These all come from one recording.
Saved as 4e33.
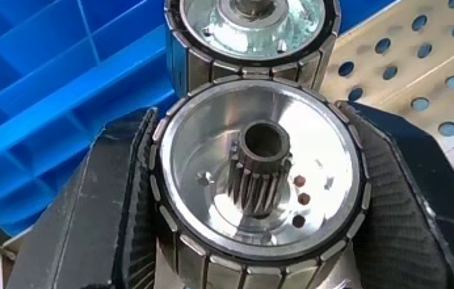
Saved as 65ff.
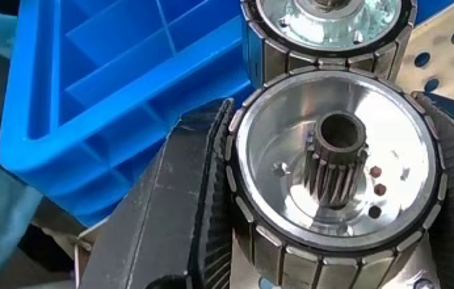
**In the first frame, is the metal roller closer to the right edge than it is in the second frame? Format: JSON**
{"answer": "no"}

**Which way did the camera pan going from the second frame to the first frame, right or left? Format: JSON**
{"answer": "right"}

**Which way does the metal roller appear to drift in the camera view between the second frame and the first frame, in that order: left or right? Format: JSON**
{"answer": "left"}

